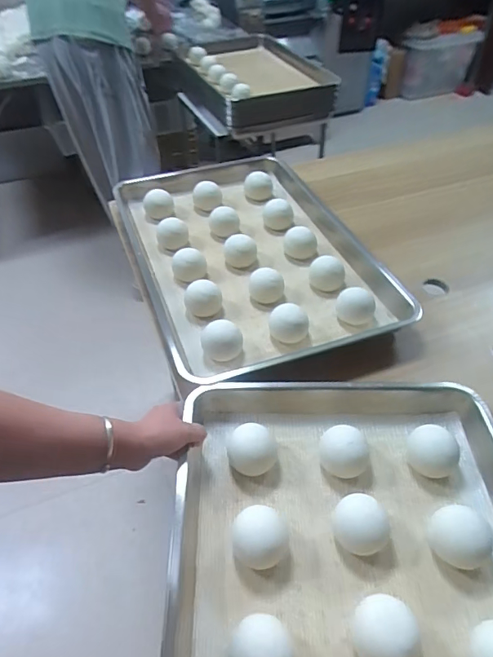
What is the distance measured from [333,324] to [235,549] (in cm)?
38.7

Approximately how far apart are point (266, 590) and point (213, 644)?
0.071 metres

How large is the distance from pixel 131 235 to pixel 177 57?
1.095 m

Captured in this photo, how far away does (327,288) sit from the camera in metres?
0.802

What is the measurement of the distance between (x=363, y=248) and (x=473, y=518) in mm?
506

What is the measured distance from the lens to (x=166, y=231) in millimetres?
891

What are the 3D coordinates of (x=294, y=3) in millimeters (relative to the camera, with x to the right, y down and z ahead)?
(222, -1510, 2119)

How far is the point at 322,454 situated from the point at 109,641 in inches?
37.00

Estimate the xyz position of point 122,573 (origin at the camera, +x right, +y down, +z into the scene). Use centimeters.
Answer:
(-32.8, 65.1, 121.1)

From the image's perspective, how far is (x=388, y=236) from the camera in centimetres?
90.9

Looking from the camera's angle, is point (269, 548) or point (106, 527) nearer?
point (269, 548)

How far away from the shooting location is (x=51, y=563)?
3.940 ft

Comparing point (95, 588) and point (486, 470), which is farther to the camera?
point (95, 588)

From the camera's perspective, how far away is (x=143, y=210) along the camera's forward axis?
38.60 inches

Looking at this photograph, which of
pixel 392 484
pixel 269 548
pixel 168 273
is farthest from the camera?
pixel 168 273

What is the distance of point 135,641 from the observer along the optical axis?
3.690ft

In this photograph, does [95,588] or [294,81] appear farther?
[294,81]

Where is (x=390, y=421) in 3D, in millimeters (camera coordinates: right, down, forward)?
(194, 126, 616)

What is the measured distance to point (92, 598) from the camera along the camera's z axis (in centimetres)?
117.6

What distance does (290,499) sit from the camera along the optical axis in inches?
21.32

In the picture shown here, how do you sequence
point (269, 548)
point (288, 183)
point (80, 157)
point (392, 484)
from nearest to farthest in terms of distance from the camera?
point (269, 548) → point (392, 484) → point (288, 183) → point (80, 157)

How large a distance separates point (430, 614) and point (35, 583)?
1083mm

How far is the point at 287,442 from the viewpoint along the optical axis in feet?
1.976
